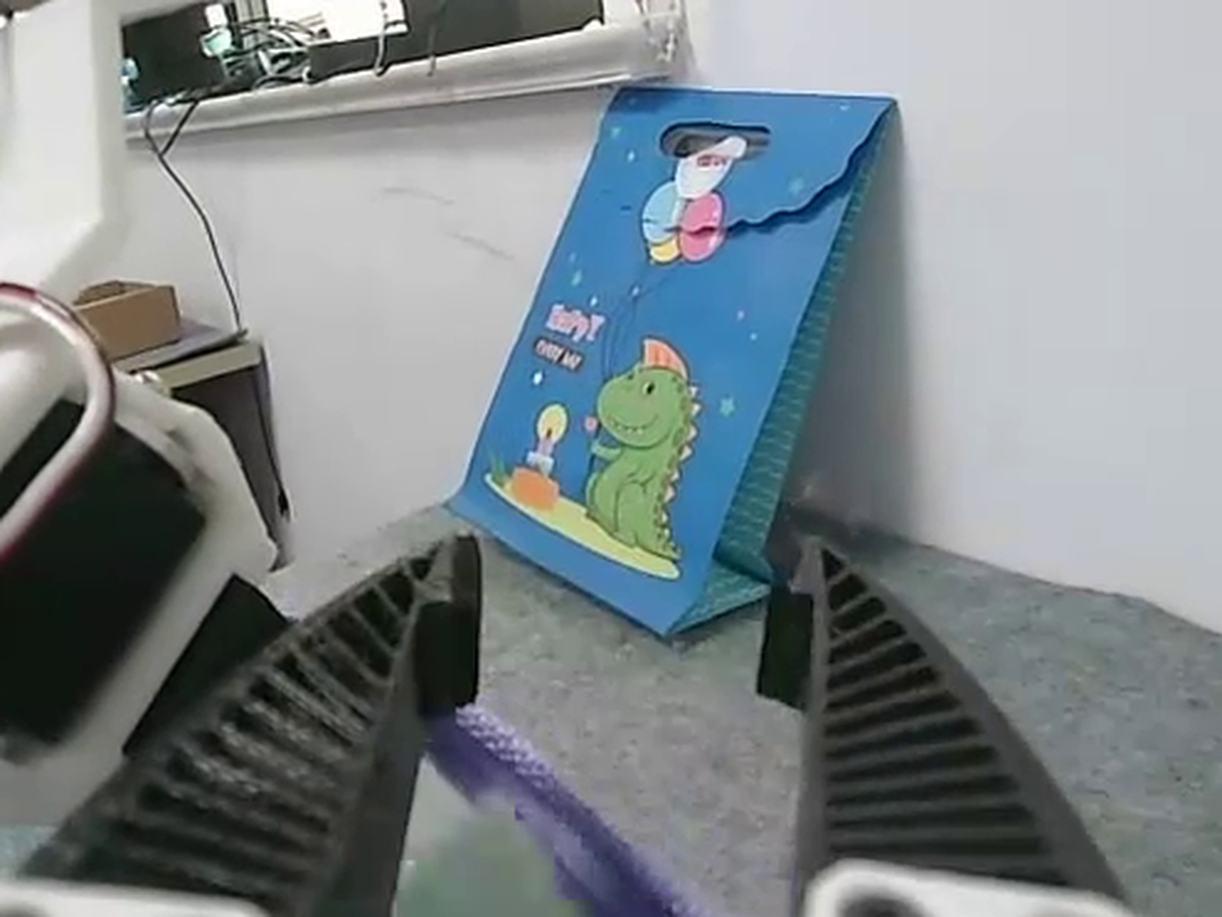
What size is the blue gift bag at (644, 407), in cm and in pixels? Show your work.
Real span: about 25.9 cm
Edge pixels: (596, 595), (726, 92)
Apparent span = sqrt((726 - 596)^2 + (595 - 92)^2) = 520 px
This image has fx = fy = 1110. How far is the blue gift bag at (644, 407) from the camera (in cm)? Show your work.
Depth = focal length * real span / apparent span = 1110 * 25.9 / 520 = 55.3 cm
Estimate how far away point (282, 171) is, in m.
1.021
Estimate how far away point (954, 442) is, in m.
0.529
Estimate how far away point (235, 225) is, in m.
1.133
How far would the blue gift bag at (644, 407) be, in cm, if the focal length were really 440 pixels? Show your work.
Depth = focal length * real span / apparent span = 440 * 25.9 / 520 = 21.9 cm
